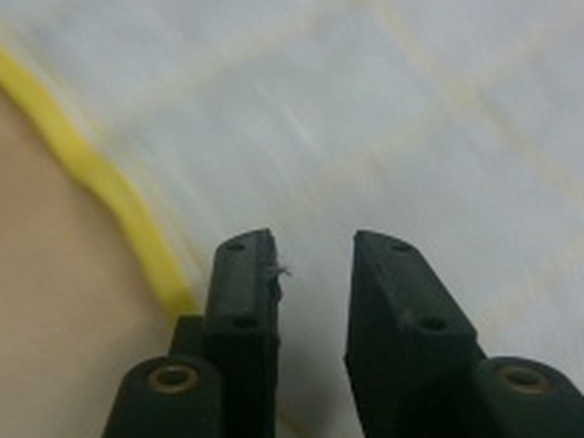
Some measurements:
1. Point to the cloth, then give the depth in centimeters.
(x=503, y=96), 15.9 centimetres
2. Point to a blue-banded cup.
Not in the image
3. So is the point at (x=503, y=245) further from the camera than 6.2 centimetres, would you say? (yes/no)
Yes
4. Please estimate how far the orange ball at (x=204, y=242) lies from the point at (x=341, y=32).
Not found
